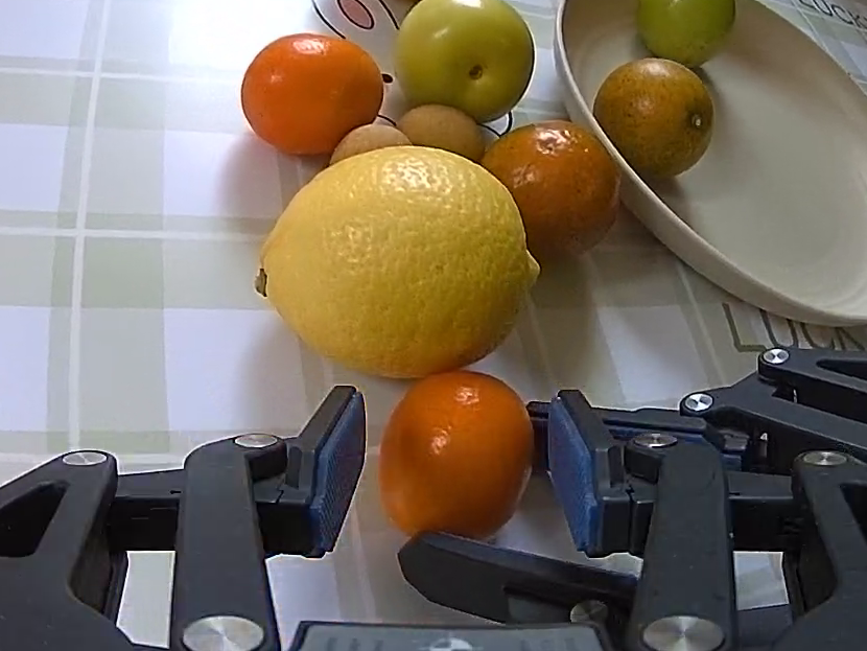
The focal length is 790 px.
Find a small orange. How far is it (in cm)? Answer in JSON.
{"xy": [459, 438], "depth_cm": 15.4}
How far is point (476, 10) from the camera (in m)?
0.238
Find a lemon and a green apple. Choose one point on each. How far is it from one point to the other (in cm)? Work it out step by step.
Lemon: at (401, 268), depth ≈ 16.4 cm
Green apple: at (465, 46), depth ≈ 23.5 cm
Offset in the image plane ≈ 6.5 cm
Depth offset = 23.5 − 16.4 = 7.1 cm
Straight-line distance = √(offset in the image plane² + depth offset²) = √(6.5² + 7.1²) = 9.6 cm
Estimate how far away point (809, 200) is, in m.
0.312
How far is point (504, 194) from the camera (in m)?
0.186
